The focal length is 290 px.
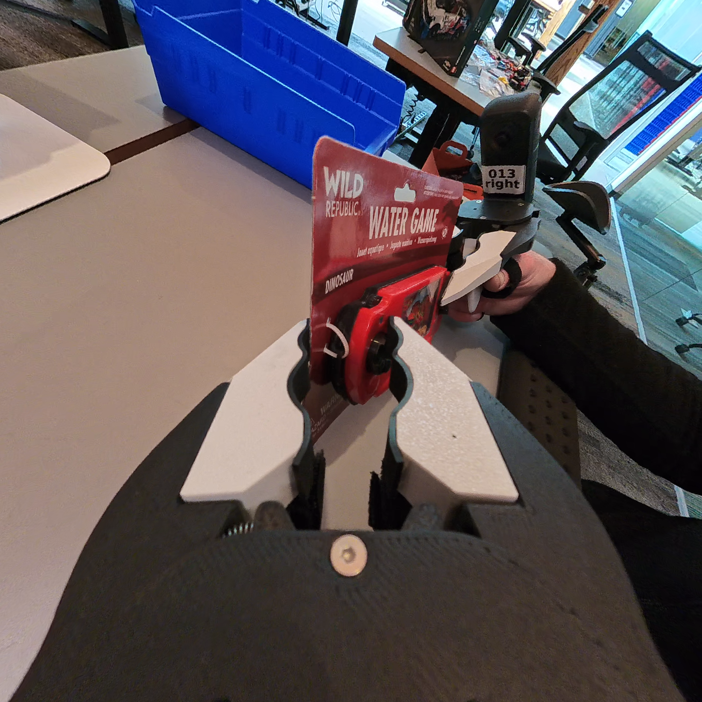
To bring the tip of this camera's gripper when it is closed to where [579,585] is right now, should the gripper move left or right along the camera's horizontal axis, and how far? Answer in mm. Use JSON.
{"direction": "right", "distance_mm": 38}

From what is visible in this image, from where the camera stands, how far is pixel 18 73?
0.346 m

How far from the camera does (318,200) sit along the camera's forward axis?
0.104 m

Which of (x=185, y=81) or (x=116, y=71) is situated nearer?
(x=185, y=81)

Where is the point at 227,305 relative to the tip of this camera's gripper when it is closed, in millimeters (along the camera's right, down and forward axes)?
(-121, -29, 136)

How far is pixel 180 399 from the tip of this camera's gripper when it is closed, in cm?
16.8

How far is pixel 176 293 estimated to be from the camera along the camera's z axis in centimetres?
27.6

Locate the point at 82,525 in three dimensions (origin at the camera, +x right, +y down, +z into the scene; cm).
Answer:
(-16.6, 10.8, 18.2)

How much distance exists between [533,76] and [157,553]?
101.80 inches

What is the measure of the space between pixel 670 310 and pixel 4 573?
365.2cm

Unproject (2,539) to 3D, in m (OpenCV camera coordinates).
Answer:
(-0.200, 0.108, 0.169)

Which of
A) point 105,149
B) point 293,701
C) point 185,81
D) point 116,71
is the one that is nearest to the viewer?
point 293,701

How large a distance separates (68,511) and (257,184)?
1.256ft

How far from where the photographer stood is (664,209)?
3559mm

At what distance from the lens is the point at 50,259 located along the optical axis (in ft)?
0.835

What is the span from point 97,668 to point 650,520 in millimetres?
507

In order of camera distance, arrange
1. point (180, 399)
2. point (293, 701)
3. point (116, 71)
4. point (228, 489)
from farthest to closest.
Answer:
point (116, 71), point (180, 399), point (228, 489), point (293, 701)

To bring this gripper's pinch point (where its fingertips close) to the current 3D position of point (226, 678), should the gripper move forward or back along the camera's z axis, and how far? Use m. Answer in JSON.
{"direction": "back", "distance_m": 0.114}

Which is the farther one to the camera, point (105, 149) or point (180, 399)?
point (105, 149)

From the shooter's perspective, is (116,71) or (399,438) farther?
(116,71)

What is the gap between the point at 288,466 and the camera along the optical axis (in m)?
0.068

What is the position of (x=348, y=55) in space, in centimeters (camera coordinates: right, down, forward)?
(-0.4, -44.4, 44.3)

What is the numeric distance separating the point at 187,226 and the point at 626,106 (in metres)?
2.447

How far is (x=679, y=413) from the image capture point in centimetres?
32.6

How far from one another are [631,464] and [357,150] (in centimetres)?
200.8

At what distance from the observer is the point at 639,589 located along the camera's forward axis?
257 mm

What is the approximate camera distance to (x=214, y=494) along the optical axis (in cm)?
6.2
